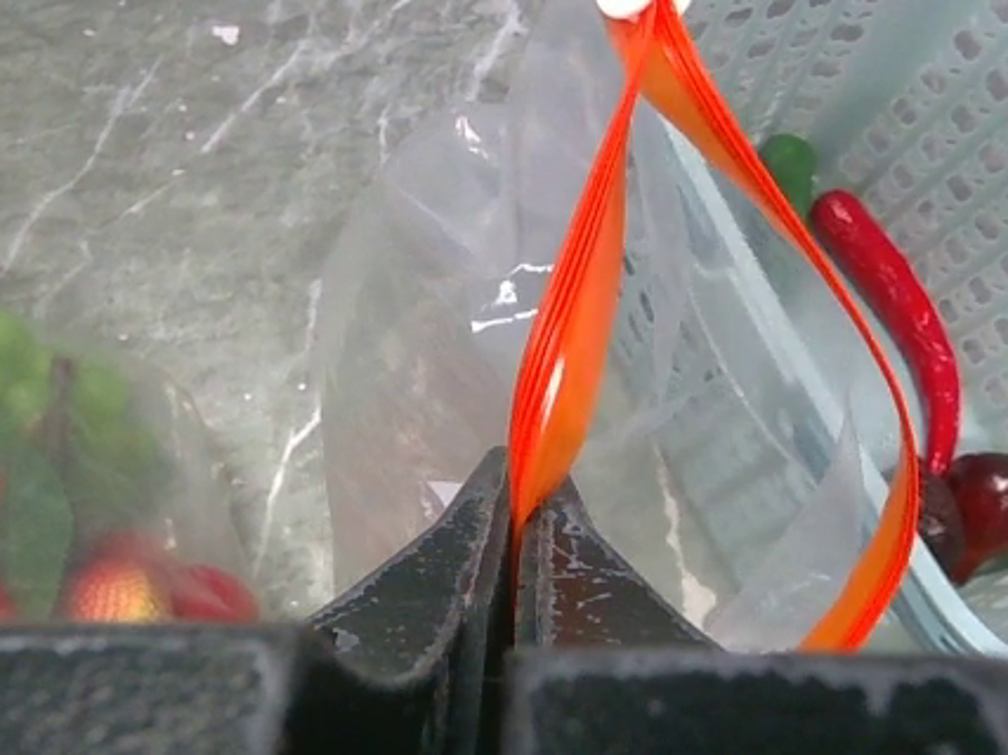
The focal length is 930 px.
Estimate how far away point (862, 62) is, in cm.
43.3
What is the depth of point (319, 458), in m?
0.391
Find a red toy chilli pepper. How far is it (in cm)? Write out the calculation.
Location: (843, 227)
Edge pixels: (835, 191), (957, 441)
Span in the image = √((957 - 835)² + (441 - 191)²) = 278 px
True span ≈ 13.5 cm
Distance from the camera = focal length × true span / span in the image = 930 × 13.5 / 278 = 45.2 cm
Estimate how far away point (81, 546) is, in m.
0.280
